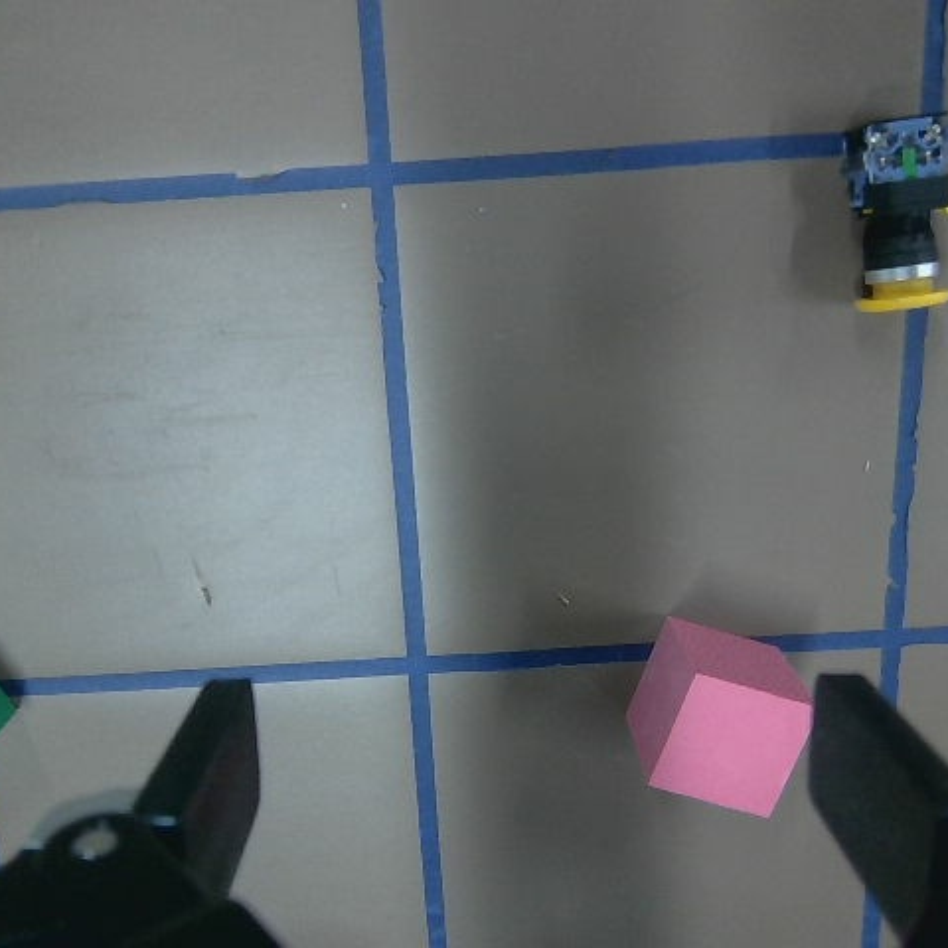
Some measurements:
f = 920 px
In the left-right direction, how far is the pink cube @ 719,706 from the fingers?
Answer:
Right 9.3 cm
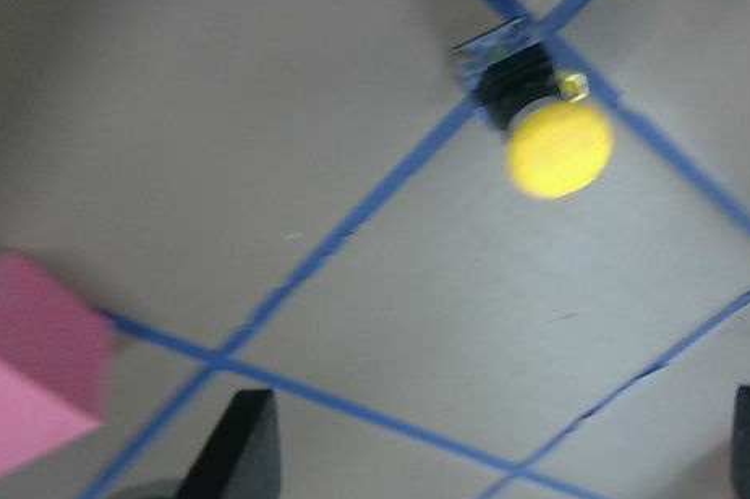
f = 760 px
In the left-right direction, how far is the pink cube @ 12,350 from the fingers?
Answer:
Left 17.6 cm
